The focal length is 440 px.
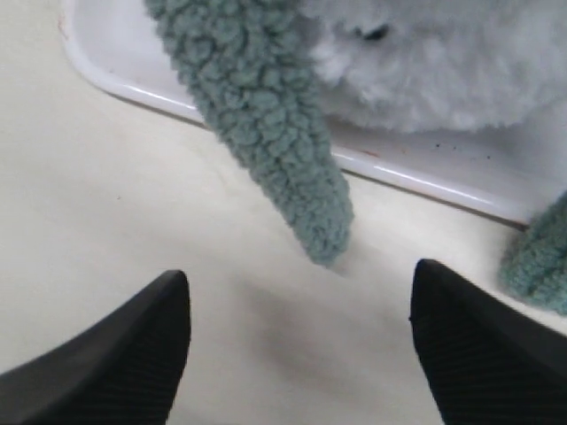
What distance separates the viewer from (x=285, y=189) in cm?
12.5

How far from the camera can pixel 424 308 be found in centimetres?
11.0

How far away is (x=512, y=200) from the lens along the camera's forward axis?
17.1 centimetres

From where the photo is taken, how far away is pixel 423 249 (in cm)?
17.5

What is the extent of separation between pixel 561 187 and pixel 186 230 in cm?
15.0

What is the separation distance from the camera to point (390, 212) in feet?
0.58

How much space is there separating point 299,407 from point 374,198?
89mm

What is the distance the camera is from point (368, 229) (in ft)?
0.58

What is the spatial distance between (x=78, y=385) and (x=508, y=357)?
67mm

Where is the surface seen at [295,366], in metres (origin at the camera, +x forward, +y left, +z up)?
(0.177, -0.005, -0.069)

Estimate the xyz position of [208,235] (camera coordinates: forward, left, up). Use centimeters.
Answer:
(18.3, 3.1, -1.7)

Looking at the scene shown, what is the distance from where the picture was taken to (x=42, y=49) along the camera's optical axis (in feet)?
0.64

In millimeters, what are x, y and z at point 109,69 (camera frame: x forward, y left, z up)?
(191, 75, 55)

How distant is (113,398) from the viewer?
7.4 centimetres

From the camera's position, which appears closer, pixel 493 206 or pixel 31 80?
pixel 493 206

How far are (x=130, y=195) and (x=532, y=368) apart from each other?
161 millimetres

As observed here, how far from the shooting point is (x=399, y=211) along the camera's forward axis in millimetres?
177

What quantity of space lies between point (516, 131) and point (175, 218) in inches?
5.59

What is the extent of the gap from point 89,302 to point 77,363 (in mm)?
126
